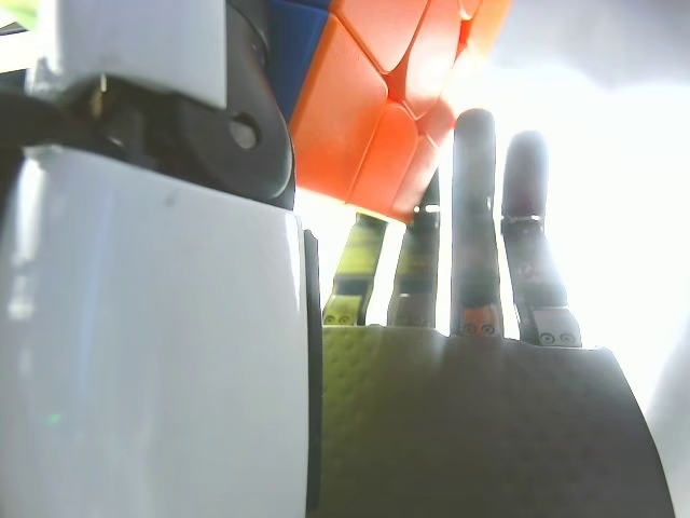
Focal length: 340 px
range to the spot at (603, 230) ... 11 inches
3D distance between the spot at (603, 230) and the spot at (652, 274) ... 2 inches
depth of the spot at (622, 18) ... 10 inches
straight-line distance the spot at (648, 267) to the spot at (622, 18) ... 8 inches
depth to the spot at (648, 267) ... 11 inches
estimated depth of the spot at (661, 264) ... 11 inches
